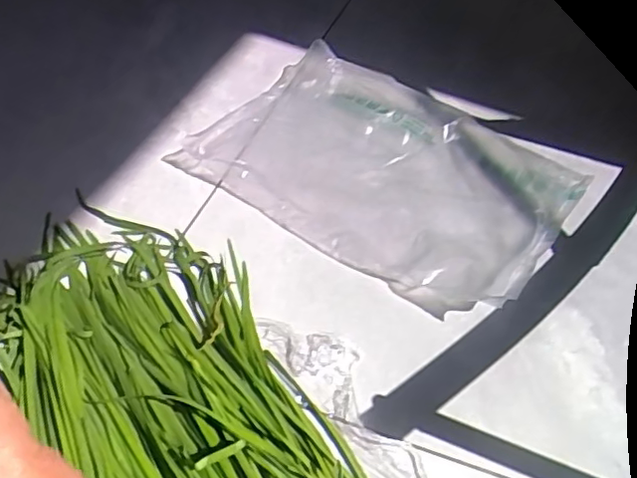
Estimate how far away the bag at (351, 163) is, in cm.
57.9
